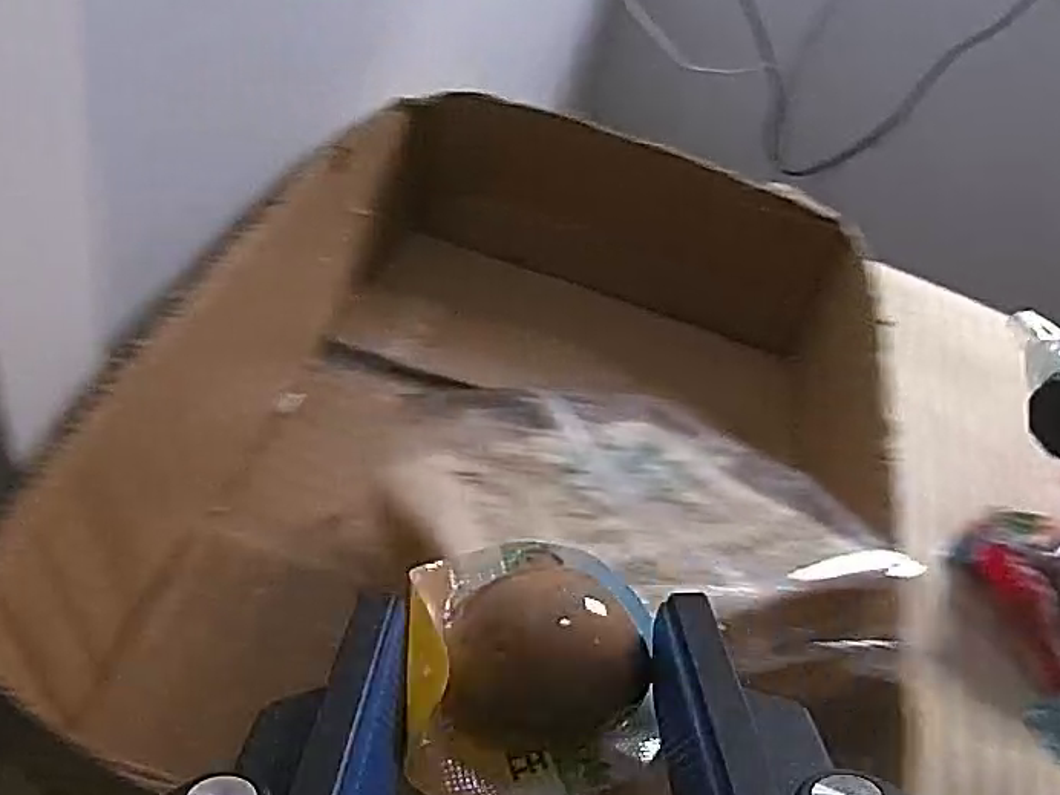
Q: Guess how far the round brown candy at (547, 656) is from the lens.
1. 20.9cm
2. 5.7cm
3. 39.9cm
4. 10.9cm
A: 4
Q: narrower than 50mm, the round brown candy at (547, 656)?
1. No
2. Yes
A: 2
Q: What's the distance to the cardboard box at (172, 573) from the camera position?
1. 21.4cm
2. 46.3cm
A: 1
